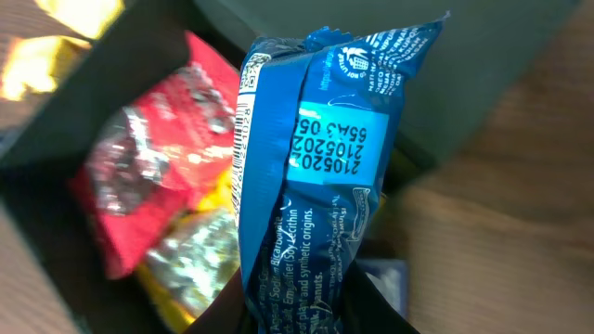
The spot at pixel (582, 95) — depth, in centimetres? 19.0
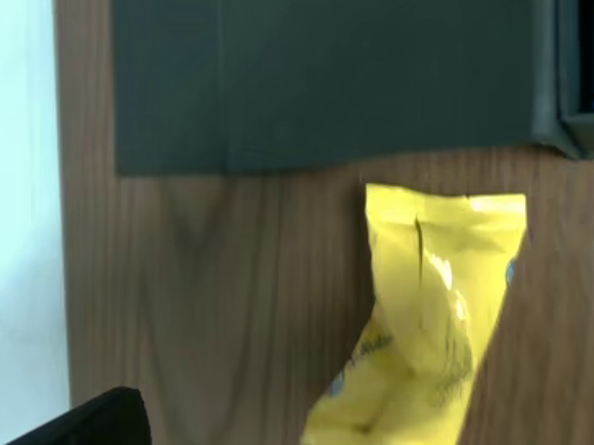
The spot at pixel (215, 288) — depth, in centimetres? 28.8
